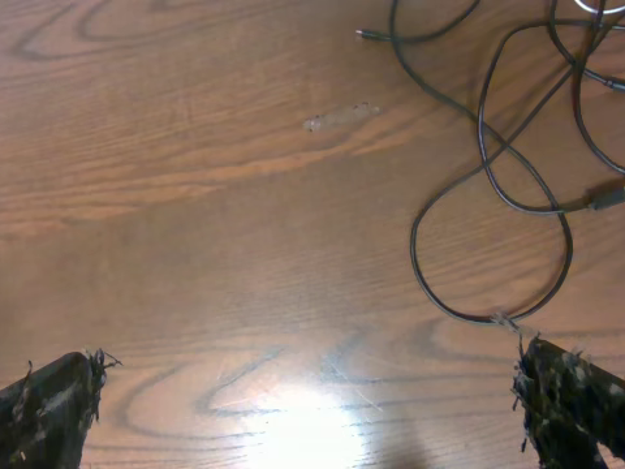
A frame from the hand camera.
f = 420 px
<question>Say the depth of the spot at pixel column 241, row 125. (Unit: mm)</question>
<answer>471 millimetres</answer>
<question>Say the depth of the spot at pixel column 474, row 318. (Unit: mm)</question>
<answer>414 millimetres</answer>
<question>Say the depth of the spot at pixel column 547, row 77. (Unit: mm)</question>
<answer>429 millimetres</answer>
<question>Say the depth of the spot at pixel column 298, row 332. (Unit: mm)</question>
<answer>436 millimetres</answer>
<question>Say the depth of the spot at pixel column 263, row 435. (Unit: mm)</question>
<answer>430 millimetres</answer>
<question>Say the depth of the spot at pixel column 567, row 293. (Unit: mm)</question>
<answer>405 millimetres</answer>
